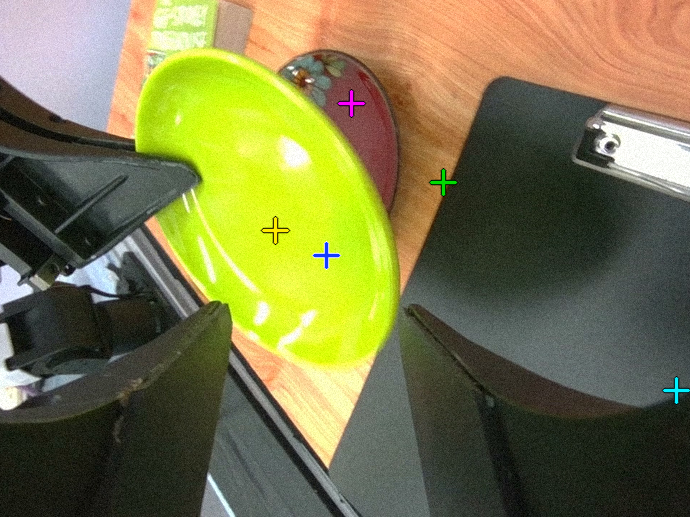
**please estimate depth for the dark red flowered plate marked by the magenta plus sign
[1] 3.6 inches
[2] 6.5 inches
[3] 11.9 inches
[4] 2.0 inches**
3

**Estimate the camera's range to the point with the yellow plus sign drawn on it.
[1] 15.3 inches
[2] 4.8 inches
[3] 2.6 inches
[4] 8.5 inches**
4

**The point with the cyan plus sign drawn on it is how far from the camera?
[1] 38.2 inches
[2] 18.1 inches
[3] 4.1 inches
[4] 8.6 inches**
4

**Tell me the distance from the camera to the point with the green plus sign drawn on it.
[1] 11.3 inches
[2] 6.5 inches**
1

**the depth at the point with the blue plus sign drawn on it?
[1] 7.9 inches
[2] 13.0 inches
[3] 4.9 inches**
1

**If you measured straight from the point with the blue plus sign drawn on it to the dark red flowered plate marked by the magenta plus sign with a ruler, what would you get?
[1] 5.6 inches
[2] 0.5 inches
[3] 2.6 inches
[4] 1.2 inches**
1

